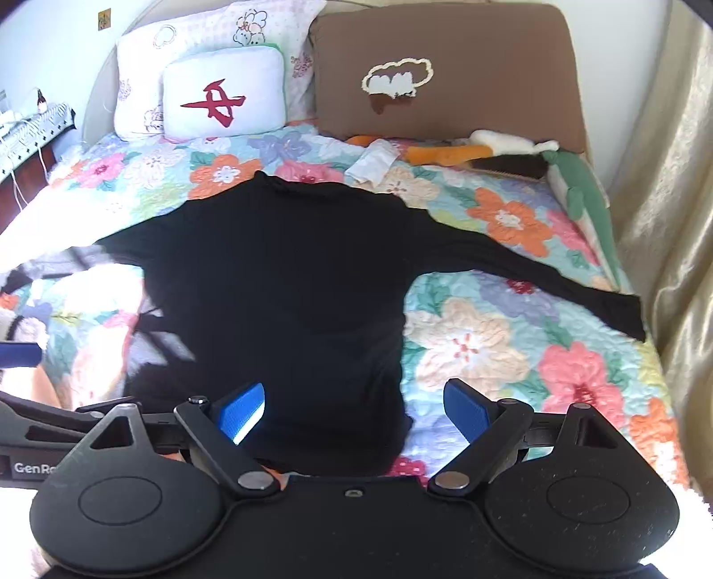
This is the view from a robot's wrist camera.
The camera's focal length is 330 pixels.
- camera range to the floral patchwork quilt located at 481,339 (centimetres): 39.0
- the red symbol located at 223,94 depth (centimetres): 61.5
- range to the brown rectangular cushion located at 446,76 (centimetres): 54.0
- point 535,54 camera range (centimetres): 46.9
